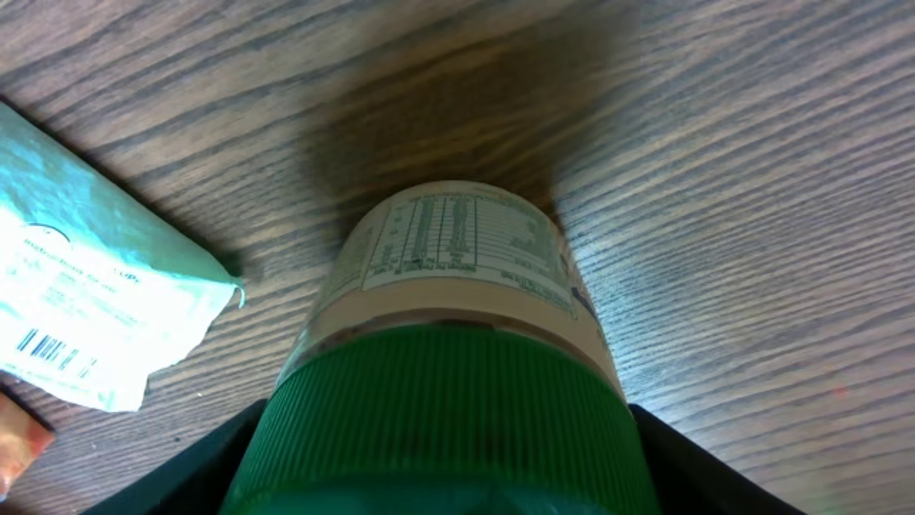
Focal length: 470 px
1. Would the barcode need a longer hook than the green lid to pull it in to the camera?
yes
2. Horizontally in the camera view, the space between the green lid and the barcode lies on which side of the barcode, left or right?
right
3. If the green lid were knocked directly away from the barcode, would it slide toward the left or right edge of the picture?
right
